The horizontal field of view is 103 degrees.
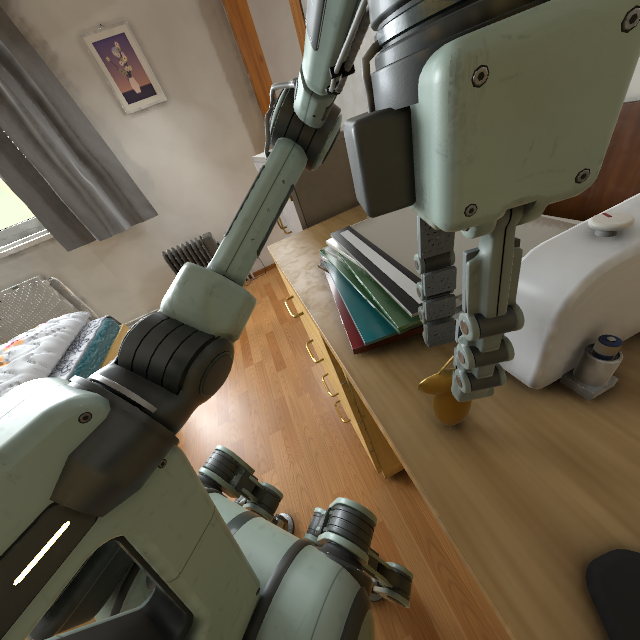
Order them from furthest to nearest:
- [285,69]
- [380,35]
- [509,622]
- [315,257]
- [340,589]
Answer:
[285,69]
[315,257]
[340,589]
[509,622]
[380,35]

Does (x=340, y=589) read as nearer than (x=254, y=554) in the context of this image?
Yes

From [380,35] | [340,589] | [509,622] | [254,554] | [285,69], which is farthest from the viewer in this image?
[285,69]

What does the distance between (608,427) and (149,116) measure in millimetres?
2729

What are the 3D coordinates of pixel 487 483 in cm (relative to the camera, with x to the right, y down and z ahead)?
(13.9, 13.6, 21.1)

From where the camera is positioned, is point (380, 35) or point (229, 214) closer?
point (380, 35)

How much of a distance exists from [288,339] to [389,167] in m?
1.71

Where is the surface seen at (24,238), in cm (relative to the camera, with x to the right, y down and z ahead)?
(-234.8, -64.8, 201.9)

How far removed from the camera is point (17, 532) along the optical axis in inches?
6.53

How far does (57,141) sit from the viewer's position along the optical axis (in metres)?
1.66

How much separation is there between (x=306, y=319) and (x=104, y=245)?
2.42 metres

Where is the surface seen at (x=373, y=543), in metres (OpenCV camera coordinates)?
(0.177, 0.740, 0.842)

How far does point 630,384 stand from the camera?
9.20 inches

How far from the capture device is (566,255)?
0.633 ft

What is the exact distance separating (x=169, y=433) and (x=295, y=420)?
1.11 metres

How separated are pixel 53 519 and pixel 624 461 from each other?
16.74 inches

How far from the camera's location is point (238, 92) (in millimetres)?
1961

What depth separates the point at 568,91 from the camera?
0.07 m

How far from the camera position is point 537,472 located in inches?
8.15

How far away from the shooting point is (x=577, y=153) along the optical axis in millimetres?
76

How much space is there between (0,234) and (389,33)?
3.31m

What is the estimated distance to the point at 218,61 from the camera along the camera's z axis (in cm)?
184.0
